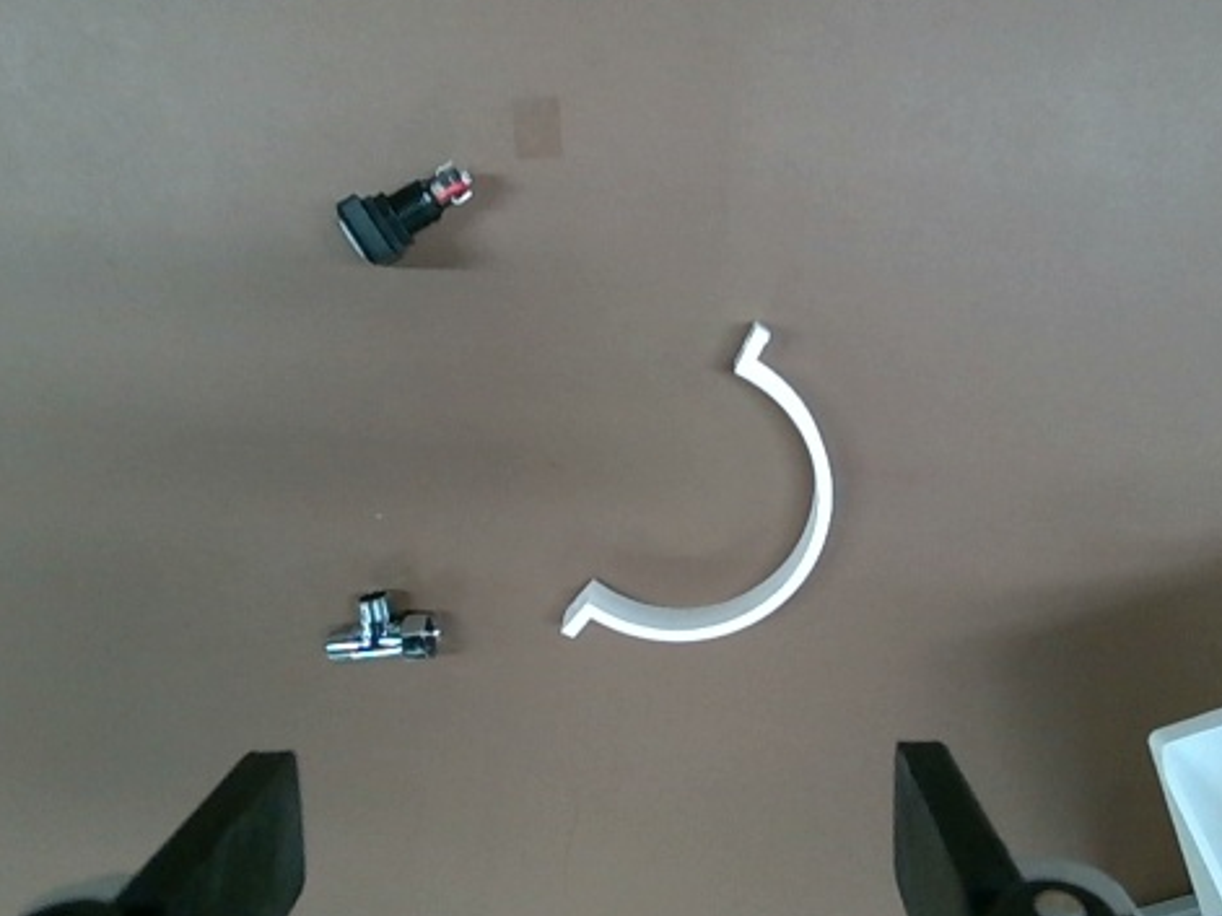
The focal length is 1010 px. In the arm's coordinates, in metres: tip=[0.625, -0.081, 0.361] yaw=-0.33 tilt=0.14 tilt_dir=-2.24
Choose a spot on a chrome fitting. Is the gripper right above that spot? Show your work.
Chrome fitting: pixel (380, 631)
Spot straight below the gripper: (679, 353)
Offset right in the image ≈ -0.165 m
Offset up in the image ≈ -0.150 m
Image right, in the arm's axes = (cos(yaw), sin(yaw)) = (cos(-0.33), sin(-0.33)) = (0.946, -0.324)
Image up, in the arm's axes = (-sin(yaw), cos(yaw)) = (0.324, 0.946)
Move = offset right · image right + offset up · image up = -0.165 · (0.946, -0.324) + (-0.150) · (0.324, 0.946) = (-0.205, -0.088) m
Target = tip + move = (0.625, -0.081) + (-0.205, -0.088) = (0.420, -0.169) m
Distance to move = √((-0.205)² + (-0.088)²) = 0.223 m
Lined up (within 0.02 m)? 0.223 ≥ 0.02, so no
